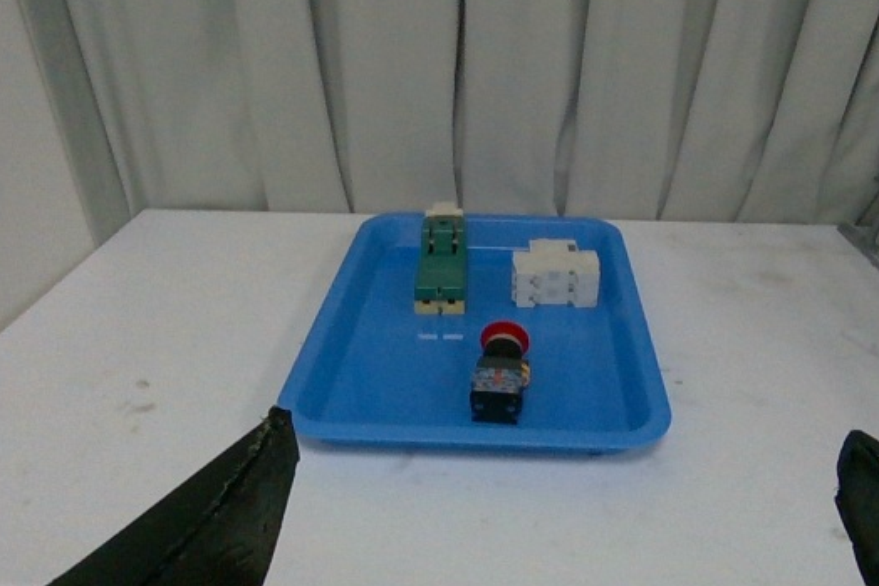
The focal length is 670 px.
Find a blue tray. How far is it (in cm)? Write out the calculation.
Location: (378, 358)
Edge pixels: (315, 324), (651, 340)
Apparent span = √((651 - 315)² + (340 - 324)²) = 336 px
True span ≈ 26.4 cm
Depth = focal length · true span / apparent span = 670 · 26.4 / 336 = 52.6 cm
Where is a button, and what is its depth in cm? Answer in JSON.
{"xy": [500, 370], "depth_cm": 48.3}
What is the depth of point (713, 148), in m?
0.71
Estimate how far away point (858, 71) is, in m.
0.66
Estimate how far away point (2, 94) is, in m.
0.57
